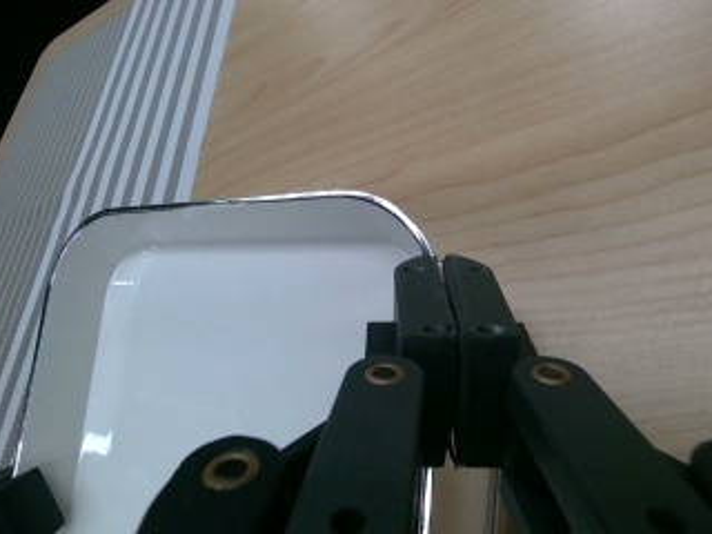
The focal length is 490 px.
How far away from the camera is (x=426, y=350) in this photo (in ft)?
0.251

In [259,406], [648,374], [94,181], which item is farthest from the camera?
[94,181]

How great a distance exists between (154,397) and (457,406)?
5.49 inches

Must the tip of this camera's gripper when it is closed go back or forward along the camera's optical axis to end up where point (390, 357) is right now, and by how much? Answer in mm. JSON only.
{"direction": "back", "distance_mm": 37}

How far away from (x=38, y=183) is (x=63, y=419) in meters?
0.315

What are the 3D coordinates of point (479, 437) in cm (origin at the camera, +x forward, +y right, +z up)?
(7.7, 2.0, -2.8)

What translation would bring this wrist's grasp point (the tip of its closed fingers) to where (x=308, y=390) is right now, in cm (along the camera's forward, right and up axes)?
(4.3, -3.4, -3.2)

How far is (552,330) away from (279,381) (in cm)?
9.0

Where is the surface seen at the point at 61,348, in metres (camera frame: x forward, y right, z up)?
(0.184, -0.106, -0.029)

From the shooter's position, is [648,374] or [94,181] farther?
[94,181]

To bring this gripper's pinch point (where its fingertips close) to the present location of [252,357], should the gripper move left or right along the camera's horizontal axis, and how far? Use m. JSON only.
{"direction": "left", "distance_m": 0.054}

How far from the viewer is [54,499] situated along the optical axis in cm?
17.4

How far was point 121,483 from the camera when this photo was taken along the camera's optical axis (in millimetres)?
178

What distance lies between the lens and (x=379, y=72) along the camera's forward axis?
23.9 cm

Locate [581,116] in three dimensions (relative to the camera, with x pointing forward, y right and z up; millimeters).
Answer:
(167, 82, 54)

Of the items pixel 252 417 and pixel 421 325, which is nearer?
pixel 421 325

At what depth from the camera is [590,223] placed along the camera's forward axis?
151 mm

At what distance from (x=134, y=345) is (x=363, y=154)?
0.406ft

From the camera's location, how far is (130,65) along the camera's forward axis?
16.65 inches

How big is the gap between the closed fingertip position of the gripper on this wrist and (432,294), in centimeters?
2.3

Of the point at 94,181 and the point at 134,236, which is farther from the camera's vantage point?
the point at 94,181

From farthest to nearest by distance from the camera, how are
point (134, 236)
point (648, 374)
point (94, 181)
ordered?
point (94, 181)
point (134, 236)
point (648, 374)

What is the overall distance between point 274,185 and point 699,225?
0.608 ft

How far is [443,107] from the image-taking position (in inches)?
8.11

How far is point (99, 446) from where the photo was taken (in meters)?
0.184

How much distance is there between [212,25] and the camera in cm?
36.8

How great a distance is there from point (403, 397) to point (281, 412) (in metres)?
0.101
